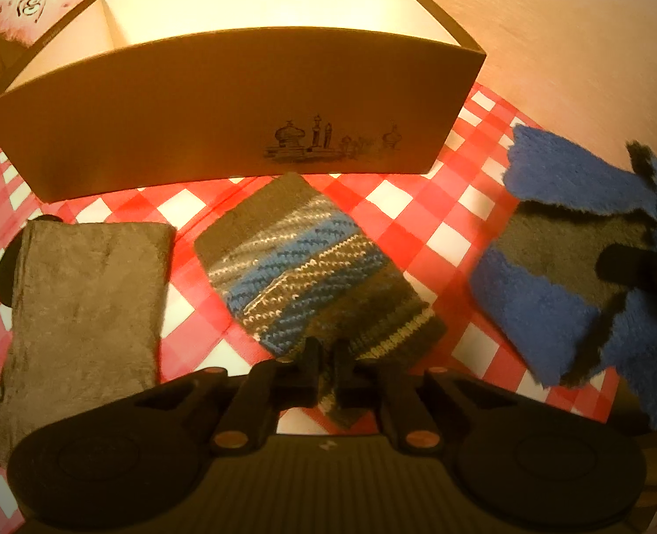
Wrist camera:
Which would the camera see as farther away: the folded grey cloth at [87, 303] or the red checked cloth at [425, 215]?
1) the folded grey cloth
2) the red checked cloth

2) the red checked cloth

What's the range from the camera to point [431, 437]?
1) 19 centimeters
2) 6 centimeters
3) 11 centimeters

2) 6 centimeters

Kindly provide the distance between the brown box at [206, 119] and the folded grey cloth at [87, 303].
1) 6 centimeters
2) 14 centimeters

2) 14 centimeters

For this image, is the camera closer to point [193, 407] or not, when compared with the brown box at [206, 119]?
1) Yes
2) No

1) Yes

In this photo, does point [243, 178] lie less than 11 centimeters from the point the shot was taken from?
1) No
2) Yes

1) No

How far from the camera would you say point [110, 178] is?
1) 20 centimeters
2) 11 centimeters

1) 20 centimeters

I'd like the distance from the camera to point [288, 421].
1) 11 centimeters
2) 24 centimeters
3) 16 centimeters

3) 16 centimeters

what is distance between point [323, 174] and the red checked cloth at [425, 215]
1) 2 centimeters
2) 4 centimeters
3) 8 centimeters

3) 8 centimeters

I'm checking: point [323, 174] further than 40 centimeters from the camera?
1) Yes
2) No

2) No

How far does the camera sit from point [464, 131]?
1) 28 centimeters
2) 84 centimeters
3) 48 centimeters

1) 28 centimeters

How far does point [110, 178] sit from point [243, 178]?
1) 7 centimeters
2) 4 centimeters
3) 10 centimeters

3) 10 centimeters

